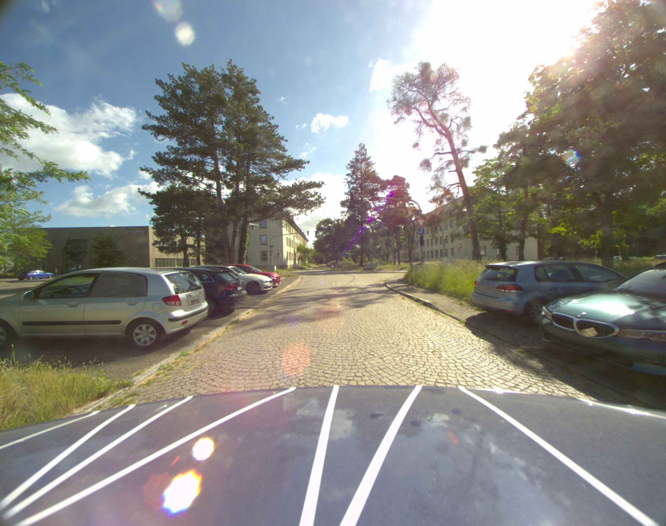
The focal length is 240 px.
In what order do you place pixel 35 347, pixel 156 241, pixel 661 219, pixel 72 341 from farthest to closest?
1. pixel 661 219
2. pixel 156 241
3. pixel 35 347
4. pixel 72 341

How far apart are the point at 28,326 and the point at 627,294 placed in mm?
10322

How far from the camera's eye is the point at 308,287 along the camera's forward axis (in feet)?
53.1

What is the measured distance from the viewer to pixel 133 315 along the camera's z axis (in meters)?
4.42

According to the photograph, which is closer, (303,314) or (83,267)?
(303,314)

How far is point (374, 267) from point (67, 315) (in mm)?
39461

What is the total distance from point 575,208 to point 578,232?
75.8 inches

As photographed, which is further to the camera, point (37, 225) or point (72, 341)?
point (37, 225)

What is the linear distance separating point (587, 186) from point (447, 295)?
18.7 feet

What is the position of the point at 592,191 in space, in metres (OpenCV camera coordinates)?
(8.92, -2.45, 8.25)

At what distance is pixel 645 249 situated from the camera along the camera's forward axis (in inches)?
2652

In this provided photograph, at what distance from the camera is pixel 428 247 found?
7434 cm

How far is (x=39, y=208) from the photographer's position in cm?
765

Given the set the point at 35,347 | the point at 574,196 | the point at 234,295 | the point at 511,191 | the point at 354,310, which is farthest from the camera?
the point at 511,191

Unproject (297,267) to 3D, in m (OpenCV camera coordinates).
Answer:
(-7.73, 0.87, 53.38)

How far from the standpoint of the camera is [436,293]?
10588 mm

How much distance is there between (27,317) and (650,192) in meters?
13.9

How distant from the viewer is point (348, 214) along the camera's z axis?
49800mm

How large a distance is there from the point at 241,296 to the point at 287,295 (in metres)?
4.98

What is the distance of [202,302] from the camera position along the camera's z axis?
579 cm

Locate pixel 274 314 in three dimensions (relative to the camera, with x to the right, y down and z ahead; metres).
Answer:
(-1.95, 1.72, 8.14)

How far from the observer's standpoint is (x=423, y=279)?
13.5 metres

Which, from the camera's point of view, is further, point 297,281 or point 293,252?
point 293,252
